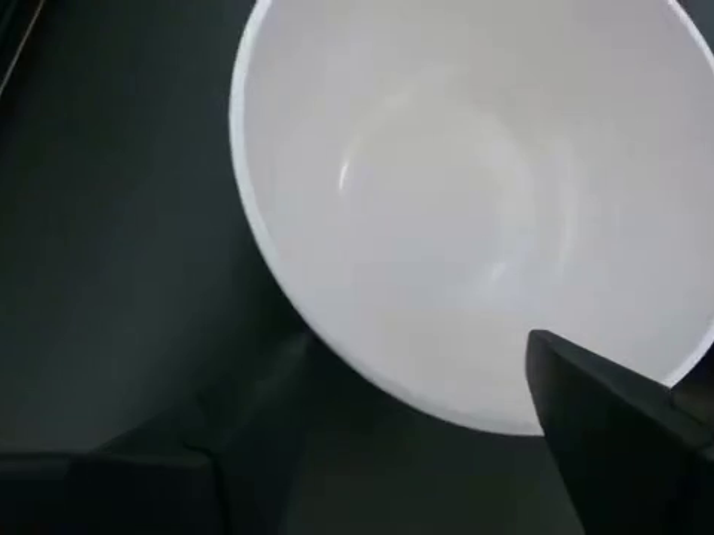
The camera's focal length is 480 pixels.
**Can you tell how far pixel [588, 229] is from the camera (inches)?**
6.6 inches.

**Which is farther away in this picture, pixel [615, 388] or pixel [646, 208]?**
Pixel [646, 208].

**Depth of pixel [555, 80] from the viewer (inches)?**
6.7 inches.

**Please determine how far apart pixel [646, 208] and pixel [615, 388] are. Measure in inches.**
4.2 inches.

**Distance, pixel [555, 80] to pixel [588, 229] (inches)?**
2.2 inches.

**Estimate how far from the lens pixel [348, 385] is. Measure in inches.**
6.9 inches.

